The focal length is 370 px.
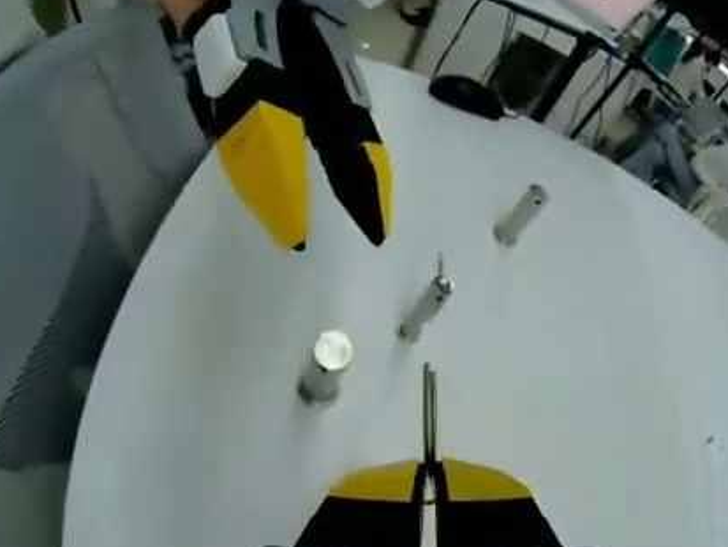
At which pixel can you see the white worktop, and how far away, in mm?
(628,397), 268 mm

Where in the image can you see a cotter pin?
[427,412]

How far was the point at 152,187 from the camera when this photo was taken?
27.5 cm

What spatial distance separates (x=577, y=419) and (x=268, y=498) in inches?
9.24

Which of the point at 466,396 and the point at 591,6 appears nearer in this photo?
the point at 466,396

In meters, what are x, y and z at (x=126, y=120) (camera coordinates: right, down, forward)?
(-0.192, -0.121, 0.235)

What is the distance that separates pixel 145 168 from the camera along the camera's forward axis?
0.265m

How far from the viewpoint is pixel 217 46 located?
0.355ft

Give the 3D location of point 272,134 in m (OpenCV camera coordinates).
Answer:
(-0.029, -0.043, 0.109)

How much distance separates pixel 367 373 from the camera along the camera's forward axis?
23.5 cm

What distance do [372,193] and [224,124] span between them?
7.2 centimetres

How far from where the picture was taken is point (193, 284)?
0.240m

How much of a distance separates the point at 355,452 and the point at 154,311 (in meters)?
0.158

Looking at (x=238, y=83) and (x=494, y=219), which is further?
(x=494, y=219)

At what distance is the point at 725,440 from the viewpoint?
0.262 m

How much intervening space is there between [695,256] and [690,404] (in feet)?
1.117

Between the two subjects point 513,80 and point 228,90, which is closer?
point 228,90

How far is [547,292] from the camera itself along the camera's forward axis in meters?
0.313

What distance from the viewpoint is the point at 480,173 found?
0.389m
